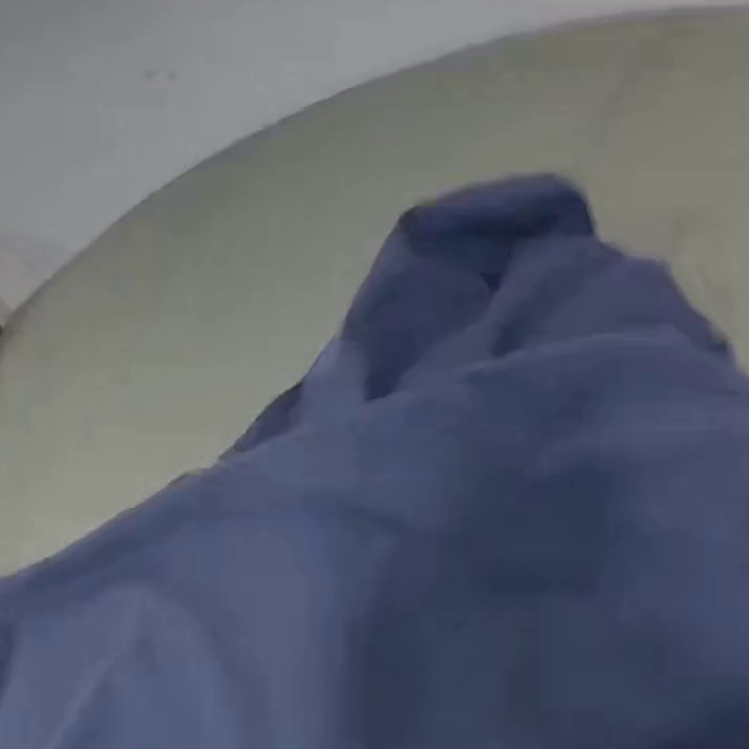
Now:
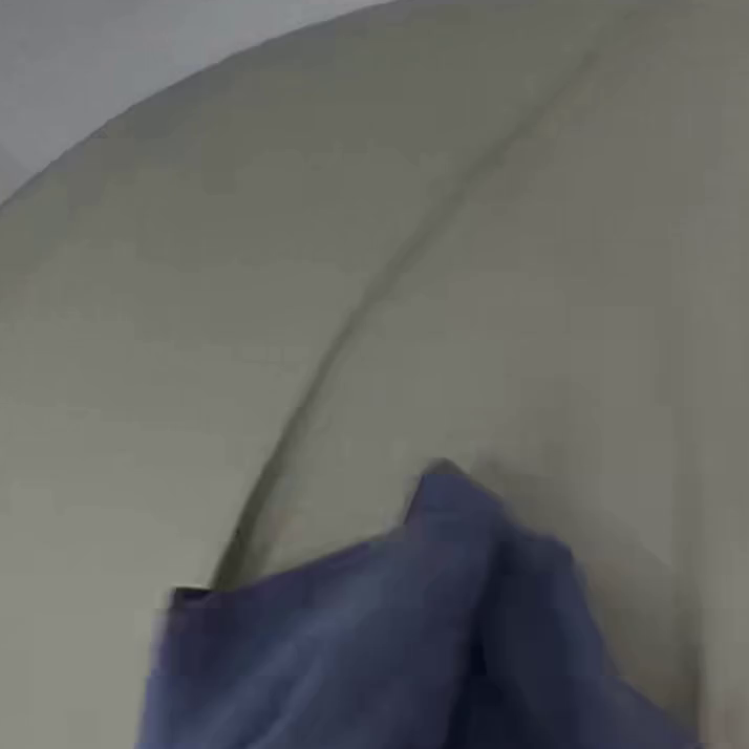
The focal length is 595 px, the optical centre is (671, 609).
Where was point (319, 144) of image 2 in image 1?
[391, 213]
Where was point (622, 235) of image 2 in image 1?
[684, 270]
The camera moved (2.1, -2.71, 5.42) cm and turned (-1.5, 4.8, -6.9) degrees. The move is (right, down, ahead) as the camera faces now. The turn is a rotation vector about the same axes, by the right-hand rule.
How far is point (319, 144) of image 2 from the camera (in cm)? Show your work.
Match in image 1: (391, 213)
Lens distortion: too large to triangulate
Estimated depth ≈ 21.4 cm
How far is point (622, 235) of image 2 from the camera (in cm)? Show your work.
Match in image 1: (684, 270)
Lens distortion: too large to triangulate
Estimated depth ≈ 17.6 cm
